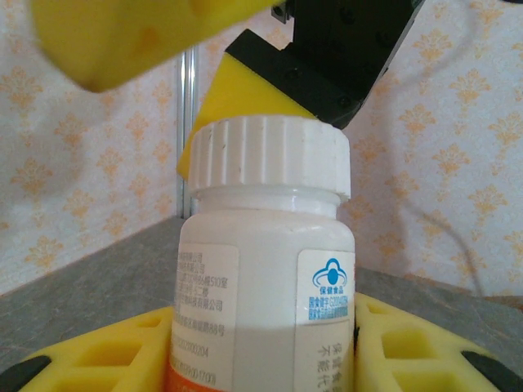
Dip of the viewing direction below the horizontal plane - 18°
